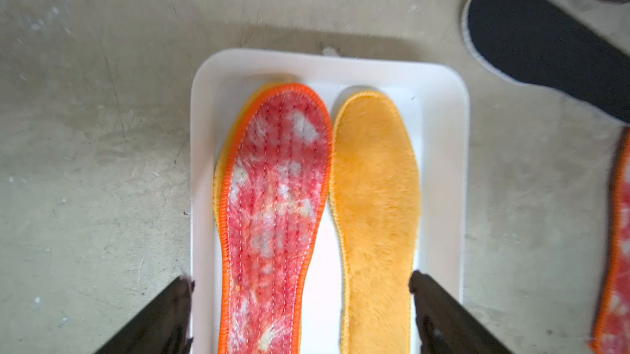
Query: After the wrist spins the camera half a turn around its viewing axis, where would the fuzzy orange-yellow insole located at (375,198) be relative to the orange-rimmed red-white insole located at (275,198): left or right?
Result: left
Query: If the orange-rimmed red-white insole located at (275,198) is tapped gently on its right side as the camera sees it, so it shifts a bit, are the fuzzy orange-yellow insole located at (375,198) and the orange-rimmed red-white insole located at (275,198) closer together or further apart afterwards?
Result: further apart
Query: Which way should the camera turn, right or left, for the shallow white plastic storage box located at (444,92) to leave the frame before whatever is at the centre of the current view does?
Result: left
